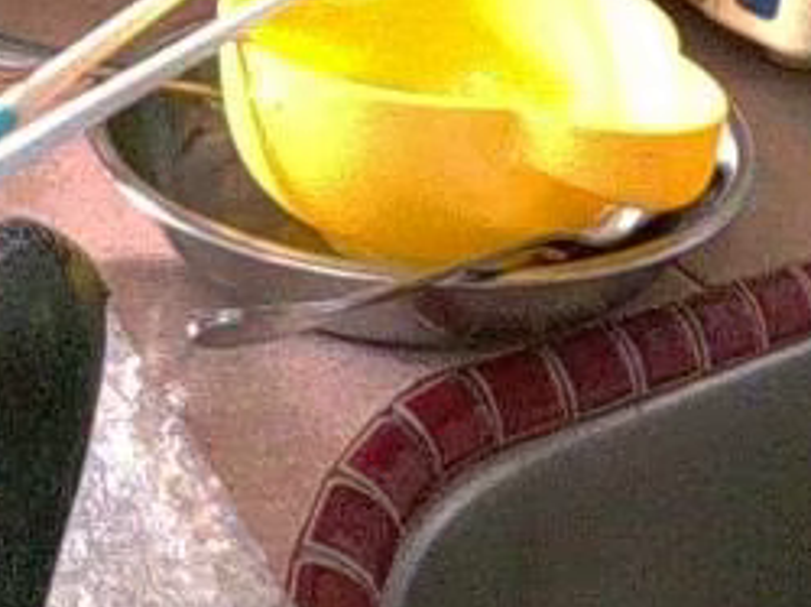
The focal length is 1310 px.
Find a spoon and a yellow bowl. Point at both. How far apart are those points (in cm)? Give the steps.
Spoon: at (244, 322), depth ≈ 28.5 cm
Yellow bowl: at (533, 131), depth ≈ 26.3 cm
Gap across the image ≈ 7.4 cm
Depth gap = 28.5 - 26.3 = 2.2 cm
Distance = √(gap across the image² + depth gap²) = √(7.4² + 2.2²) = 7.7 cm
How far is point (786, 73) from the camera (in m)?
0.417
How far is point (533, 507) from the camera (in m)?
0.285
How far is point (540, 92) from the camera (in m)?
0.343
